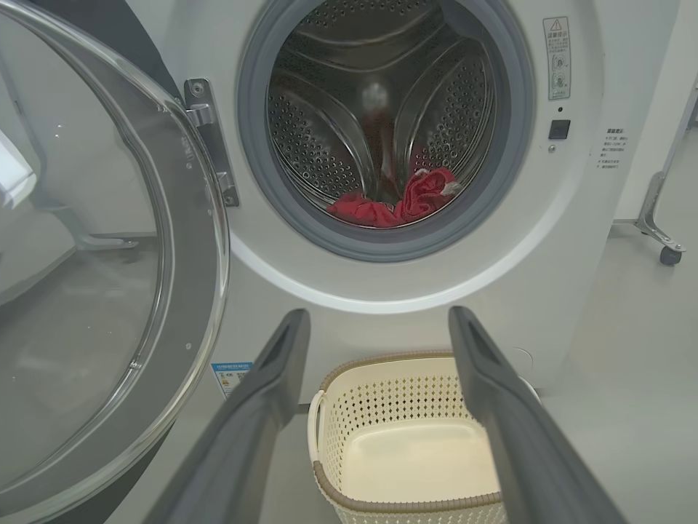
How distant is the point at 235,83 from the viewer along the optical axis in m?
0.380

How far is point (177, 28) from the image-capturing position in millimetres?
347

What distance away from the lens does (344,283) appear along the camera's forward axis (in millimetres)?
503

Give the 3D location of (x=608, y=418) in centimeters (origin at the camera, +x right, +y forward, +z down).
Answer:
(51.0, 63.6, 30.6)

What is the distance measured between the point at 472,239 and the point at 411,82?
1.115 ft

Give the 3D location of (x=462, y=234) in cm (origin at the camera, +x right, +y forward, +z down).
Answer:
(15.0, 45.9, -3.6)

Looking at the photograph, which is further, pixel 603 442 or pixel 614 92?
pixel 603 442

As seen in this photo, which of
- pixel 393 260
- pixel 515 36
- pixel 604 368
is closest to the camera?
pixel 515 36

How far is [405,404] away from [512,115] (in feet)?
1.484

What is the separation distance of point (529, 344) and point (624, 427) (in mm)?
316

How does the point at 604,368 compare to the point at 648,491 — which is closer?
the point at 648,491

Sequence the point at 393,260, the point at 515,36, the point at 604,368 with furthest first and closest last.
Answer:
the point at 604,368
the point at 393,260
the point at 515,36

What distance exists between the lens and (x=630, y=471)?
547mm

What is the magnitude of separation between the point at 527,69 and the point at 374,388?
46.9 centimetres

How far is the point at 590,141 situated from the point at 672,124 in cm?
83.0

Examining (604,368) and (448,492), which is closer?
(448,492)

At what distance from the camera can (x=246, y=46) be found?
36.2 centimetres

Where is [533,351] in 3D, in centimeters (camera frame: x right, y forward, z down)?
(29.9, 54.7, 14.4)

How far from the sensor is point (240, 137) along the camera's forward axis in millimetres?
411

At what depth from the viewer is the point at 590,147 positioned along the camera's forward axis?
0.383 meters

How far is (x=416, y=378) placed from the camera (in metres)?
0.555

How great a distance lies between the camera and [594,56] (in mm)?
343

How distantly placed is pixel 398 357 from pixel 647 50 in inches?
18.57
